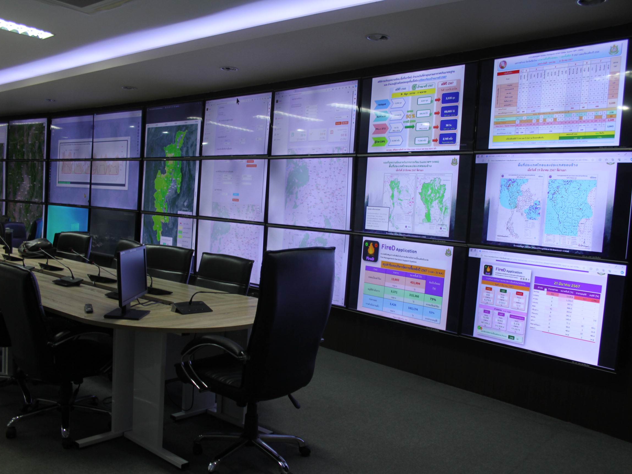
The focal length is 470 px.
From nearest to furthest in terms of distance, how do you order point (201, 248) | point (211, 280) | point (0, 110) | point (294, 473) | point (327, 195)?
point (294, 473), point (211, 280), point (327, 195), point (201, 248), point (0, 110)

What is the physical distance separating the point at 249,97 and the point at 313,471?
4071 mm

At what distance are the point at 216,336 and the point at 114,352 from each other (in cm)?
75

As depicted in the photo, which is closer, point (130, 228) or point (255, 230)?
point (255, 230)

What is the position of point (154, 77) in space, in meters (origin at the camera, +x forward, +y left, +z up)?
(5.29, 1.82, 1.80)

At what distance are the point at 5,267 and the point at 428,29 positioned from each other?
124 inches

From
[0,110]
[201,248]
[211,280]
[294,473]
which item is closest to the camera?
[294,473]

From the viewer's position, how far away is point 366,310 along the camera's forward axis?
4357mm

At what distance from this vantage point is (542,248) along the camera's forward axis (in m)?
3.43

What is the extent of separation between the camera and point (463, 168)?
3.80 m

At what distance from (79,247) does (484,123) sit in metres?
4.10

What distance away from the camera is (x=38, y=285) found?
276cm

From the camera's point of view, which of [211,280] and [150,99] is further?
[150,99]

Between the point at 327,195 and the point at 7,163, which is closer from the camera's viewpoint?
the point at 327,195

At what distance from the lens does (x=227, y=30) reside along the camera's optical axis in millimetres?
3991

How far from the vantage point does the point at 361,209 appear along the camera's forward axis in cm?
441

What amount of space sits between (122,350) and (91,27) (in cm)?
312

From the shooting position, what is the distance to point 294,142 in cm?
488

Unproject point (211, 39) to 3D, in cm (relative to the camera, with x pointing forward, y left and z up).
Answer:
(403, 90, 170)

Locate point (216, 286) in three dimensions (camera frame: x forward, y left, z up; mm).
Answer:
(3682, 779, -389)

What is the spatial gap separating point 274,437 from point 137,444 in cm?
79

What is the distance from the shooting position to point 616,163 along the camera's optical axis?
10.3 ft

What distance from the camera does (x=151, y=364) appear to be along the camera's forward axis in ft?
8.43
